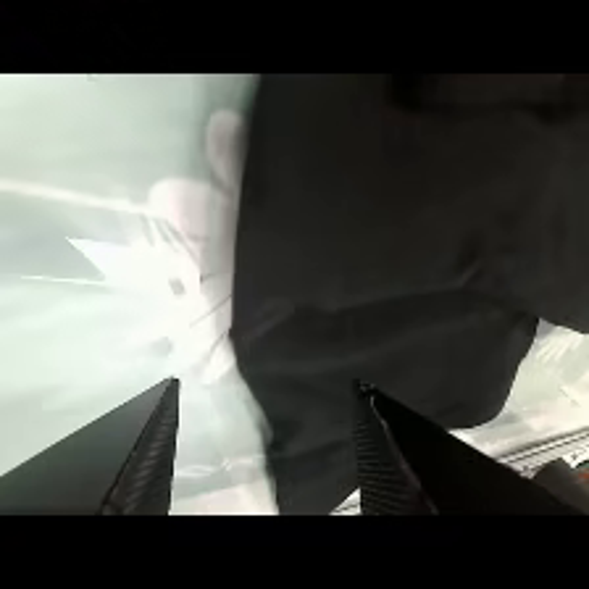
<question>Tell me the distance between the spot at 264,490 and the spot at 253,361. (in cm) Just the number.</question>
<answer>12.0</answer>
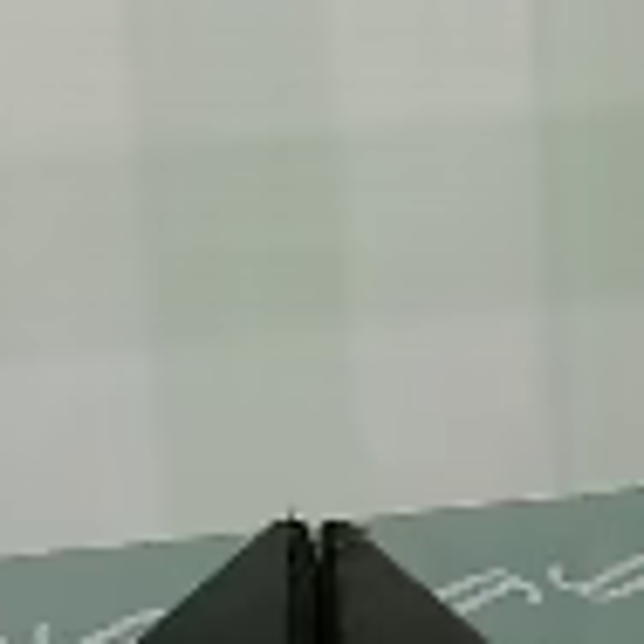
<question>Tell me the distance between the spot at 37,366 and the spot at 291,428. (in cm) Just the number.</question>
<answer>5.1</answer>
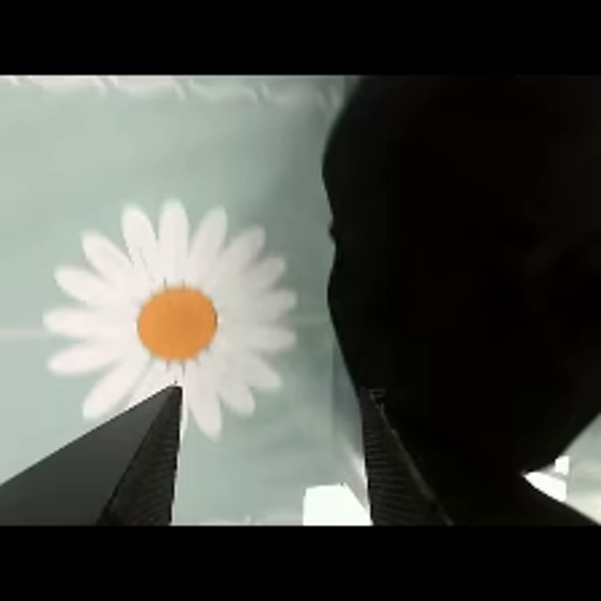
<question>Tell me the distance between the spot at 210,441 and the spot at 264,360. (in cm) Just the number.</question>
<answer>4.8</answer>
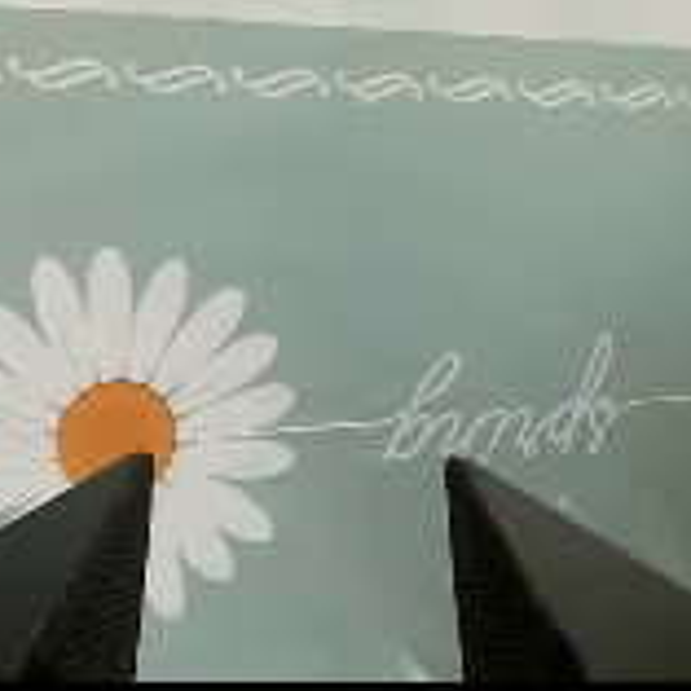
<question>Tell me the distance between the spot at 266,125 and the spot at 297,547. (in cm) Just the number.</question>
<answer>14.2</answer>
